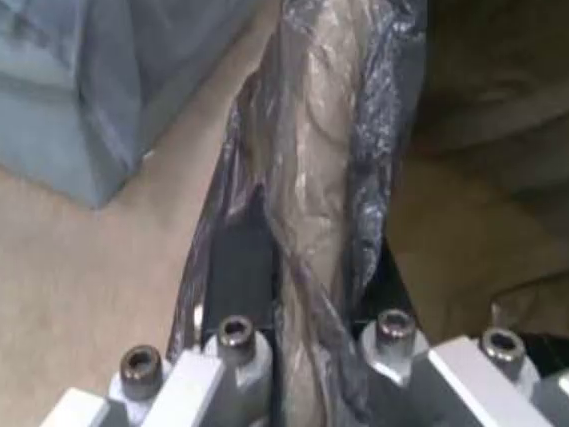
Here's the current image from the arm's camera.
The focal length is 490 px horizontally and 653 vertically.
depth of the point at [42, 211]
It's about 788 millimeters away.
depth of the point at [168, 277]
It's about 710 millimeters away.
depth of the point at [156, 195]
It's about 812 millimeters away.
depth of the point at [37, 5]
It's about 581 millimeters away.
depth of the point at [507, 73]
It's about 229 millimeters away.
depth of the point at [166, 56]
It's about 747 millimeters away.
